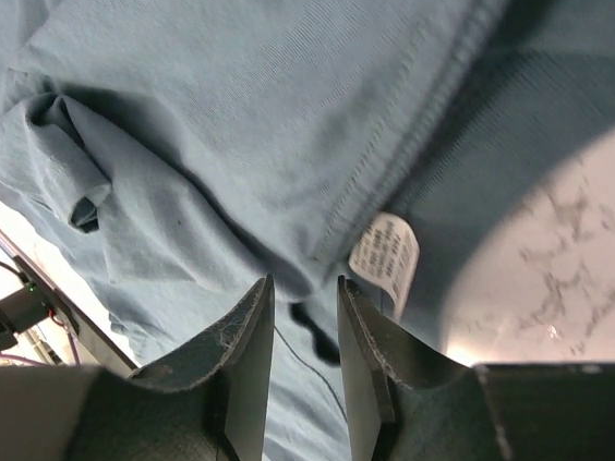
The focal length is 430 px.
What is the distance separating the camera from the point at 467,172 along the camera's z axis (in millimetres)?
102

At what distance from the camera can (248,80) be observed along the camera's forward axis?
0.129 metres

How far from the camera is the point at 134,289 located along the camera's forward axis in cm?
33.0

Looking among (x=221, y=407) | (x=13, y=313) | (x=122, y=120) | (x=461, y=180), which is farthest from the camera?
(x=13, y=313)

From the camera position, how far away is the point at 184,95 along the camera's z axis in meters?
0.152

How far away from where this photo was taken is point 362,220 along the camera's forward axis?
12.6cm

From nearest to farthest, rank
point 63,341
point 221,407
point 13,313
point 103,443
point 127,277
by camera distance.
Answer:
point 103,443, point 221,407, point 127,277, point 13,313, point 63,341

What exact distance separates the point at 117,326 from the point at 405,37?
37.4cm

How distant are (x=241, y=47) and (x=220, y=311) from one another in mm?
162

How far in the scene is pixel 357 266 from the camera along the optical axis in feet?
0.463

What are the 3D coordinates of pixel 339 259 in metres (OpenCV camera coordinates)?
(0.011, 0.010, 0.144)

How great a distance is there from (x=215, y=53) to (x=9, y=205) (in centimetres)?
47.8

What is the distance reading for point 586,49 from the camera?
2.95 inches

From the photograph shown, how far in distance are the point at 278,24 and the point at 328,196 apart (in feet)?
0.163

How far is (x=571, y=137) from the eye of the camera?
3.29 inches

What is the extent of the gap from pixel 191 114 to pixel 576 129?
0.120 m

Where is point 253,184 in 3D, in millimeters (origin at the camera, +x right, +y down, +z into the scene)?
(-19, -16, 148)

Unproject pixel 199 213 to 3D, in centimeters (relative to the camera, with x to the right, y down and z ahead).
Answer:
(-4.5, -0.7, 17.8)

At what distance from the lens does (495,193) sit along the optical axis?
0.100 m

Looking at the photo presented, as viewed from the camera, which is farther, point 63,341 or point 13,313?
point 63,341

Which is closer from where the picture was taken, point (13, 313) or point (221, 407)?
point (221, 407)

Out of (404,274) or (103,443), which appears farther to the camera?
(404,274)

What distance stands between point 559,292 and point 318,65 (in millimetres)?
82
